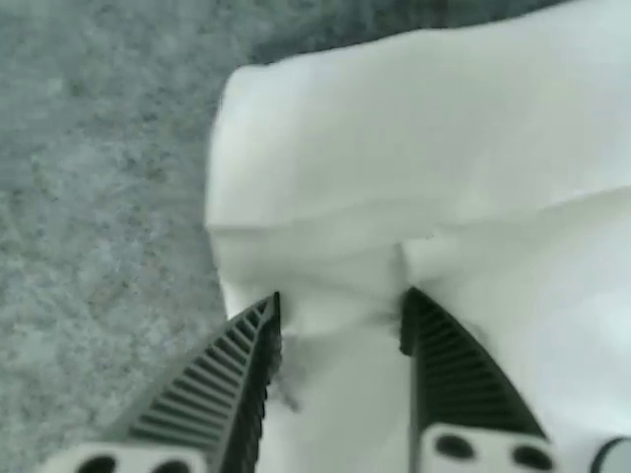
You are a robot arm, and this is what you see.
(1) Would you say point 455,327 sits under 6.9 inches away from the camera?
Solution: yep
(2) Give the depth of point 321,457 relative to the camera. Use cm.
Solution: approximately 13.5 centimetres
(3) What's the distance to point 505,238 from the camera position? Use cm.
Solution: approximately 11.9 centimetres
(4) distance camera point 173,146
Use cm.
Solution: approximately 11.1 centimetres
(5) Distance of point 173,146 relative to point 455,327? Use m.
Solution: approximately 0.083 metres
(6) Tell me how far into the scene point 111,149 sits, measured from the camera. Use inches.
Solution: approximately 4.4 inches
